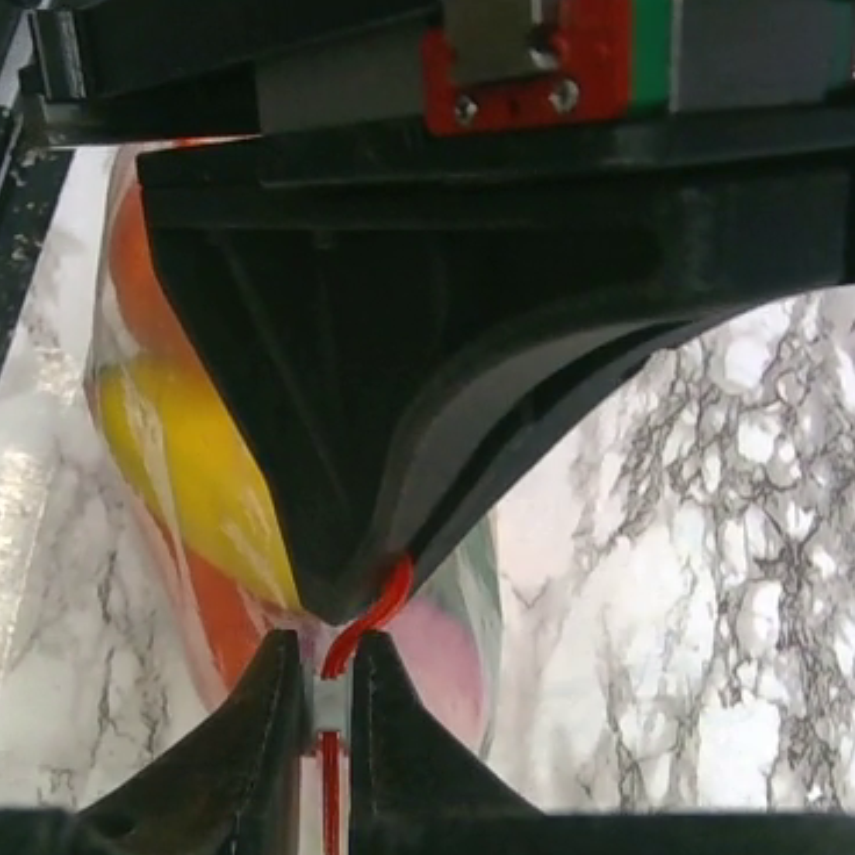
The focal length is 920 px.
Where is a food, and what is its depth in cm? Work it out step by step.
Position in the image: (177, 447)
Opposite edges: (131, 360), (255, 594)
Size in the image = √((255 − 131)² + (594 − 360)²) = 265 px
Actual size ≈ 7.2 cm
Depth = focal length × actual size / size in the image = 920 × 7.2 / 265 = 25.0 cm
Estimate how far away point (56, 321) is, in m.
0.405
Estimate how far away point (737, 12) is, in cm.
6.3
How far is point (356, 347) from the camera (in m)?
0.127
